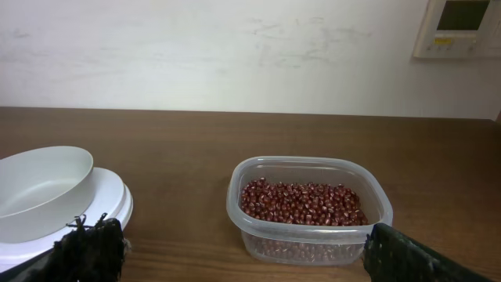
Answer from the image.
> Relative to my fingertips, how far to the side is the bowl at (x=45, y=187)? (Unit: cm) Return JSON. Use signs: + is left.
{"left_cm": 24.8}
> Looking down the gripper's axis, how far ahead of the tips is the bowl at (x=45, y=187)? (Unit: cm) Return JSON.
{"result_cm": 18.2}
